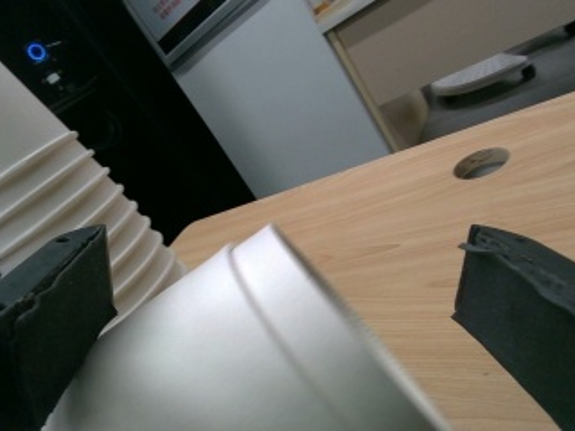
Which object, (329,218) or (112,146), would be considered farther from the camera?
(112,146)

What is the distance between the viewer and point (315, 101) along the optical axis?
1.671 m

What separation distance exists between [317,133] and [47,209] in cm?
164.1

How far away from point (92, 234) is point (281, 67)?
5.459ft

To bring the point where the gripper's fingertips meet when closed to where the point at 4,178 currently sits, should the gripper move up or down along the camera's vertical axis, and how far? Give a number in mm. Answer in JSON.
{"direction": "up", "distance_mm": 25}

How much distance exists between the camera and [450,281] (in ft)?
0.978

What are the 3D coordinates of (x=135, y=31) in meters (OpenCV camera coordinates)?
(-0.606, -0.737, 1.500)

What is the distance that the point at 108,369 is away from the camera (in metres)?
0.074

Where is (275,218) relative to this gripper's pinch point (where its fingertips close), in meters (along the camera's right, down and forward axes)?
(-0.016, -0.003, 0.455)

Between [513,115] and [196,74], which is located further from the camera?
[196,74]

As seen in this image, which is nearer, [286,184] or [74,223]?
[74,223]

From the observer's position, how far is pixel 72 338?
0.072 m

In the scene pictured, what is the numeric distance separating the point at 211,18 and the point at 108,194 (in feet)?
5.263

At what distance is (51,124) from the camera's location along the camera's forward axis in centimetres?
20.5

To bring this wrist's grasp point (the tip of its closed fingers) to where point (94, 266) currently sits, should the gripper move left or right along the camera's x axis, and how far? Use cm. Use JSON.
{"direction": "left", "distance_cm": 3.9}

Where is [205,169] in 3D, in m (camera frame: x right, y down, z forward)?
(-0.364, -0.203, 1.705)

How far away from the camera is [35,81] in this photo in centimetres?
134.5

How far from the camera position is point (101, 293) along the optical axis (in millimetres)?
84

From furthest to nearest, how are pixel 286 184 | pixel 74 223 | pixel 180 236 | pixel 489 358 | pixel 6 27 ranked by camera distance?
pixel 286 184 → pixel 6 27 → pixel 180 236 → pixel 489 358 → pixel 74 223

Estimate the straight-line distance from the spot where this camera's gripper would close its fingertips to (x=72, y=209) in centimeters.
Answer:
14.2

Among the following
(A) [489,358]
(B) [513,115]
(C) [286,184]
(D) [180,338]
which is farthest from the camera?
(C) [286,184]

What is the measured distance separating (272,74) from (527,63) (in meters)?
1.078

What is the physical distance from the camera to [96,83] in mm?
1530

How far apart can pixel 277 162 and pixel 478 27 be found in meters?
0.979

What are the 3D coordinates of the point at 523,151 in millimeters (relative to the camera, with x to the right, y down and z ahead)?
(211, -57, 372)

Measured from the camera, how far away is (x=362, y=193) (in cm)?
48.4

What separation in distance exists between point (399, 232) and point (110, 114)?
1.571 m
